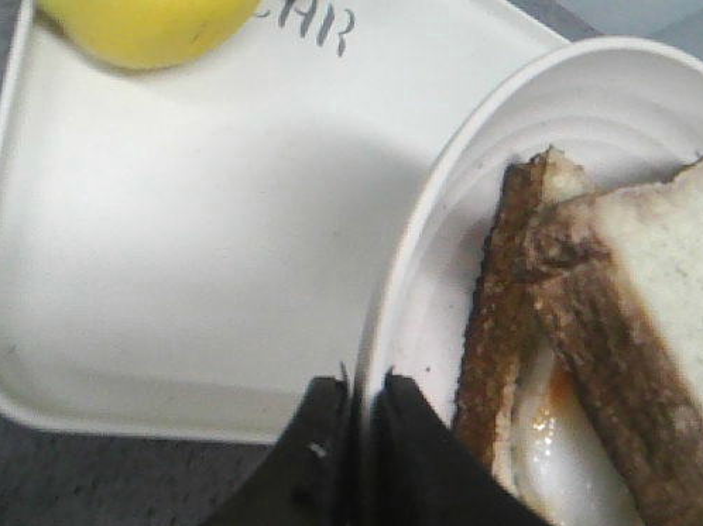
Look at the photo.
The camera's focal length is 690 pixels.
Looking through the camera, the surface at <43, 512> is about 8 inches away.
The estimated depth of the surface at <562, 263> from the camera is 6 inches.
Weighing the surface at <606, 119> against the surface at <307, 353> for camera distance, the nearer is the surface at <606, 119>.
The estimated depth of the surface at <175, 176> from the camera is 10 inches.
